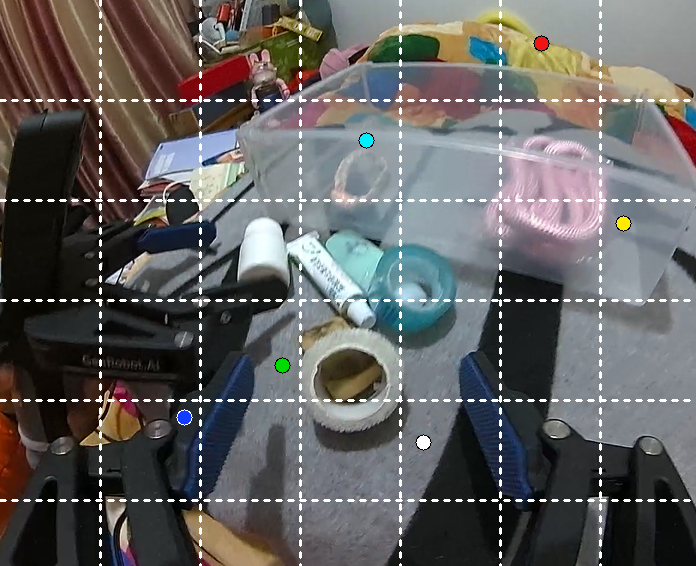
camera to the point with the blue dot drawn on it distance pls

78 millimeters

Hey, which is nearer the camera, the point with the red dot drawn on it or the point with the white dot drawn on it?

the point with the white dot drawn on it

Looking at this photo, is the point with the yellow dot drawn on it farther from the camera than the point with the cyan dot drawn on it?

no

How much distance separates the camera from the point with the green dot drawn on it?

168 millimeters

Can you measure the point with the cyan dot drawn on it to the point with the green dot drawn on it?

116 millimeters

